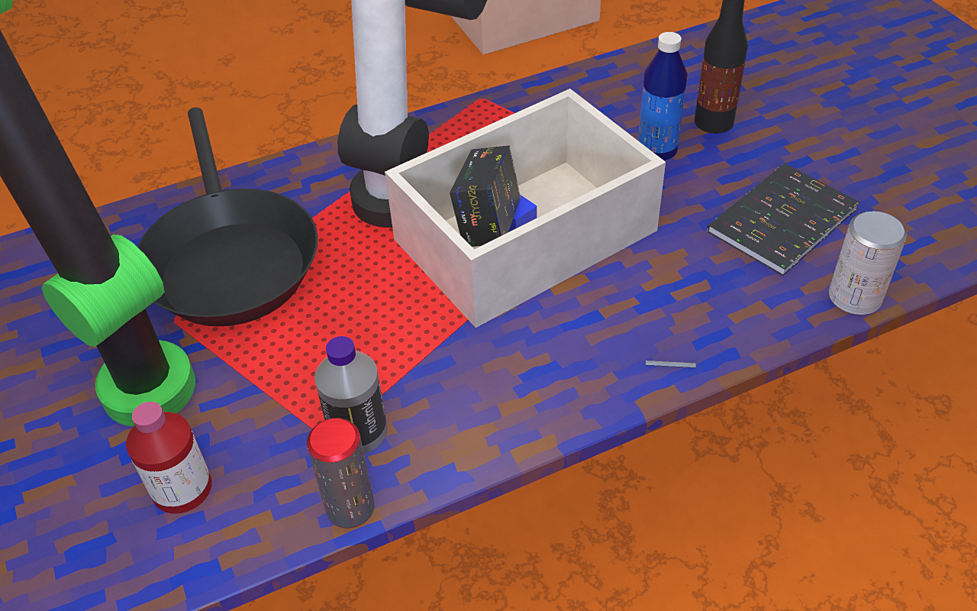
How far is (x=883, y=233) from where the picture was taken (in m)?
1.19

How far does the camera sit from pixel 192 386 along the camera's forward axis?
1.21 meters

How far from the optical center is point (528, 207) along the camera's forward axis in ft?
4.45

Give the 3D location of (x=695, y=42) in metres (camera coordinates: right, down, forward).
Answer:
(0.347, -0.440, 1.689)

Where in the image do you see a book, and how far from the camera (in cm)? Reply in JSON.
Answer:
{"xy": [783, 218], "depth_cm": 137.1}

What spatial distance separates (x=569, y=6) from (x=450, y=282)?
1.70 meters

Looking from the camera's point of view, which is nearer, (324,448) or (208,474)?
(324,448)

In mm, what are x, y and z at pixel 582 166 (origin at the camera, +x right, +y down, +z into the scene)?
(135, -199, 1447)

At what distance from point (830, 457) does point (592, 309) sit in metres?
0.78

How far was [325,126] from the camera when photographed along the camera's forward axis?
2.55m

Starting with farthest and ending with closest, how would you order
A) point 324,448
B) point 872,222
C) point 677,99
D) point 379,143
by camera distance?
point 677,99, point 379,143, point 872,222, point 324,448

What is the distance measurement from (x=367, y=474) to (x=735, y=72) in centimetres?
80.3

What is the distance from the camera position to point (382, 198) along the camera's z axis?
139.0 cm

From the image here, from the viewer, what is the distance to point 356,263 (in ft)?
4.45

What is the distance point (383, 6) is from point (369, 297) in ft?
1.20

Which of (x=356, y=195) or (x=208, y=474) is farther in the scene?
(x=356, y=195)

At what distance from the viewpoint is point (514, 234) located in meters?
1.21

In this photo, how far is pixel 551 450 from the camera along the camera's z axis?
1144 mm
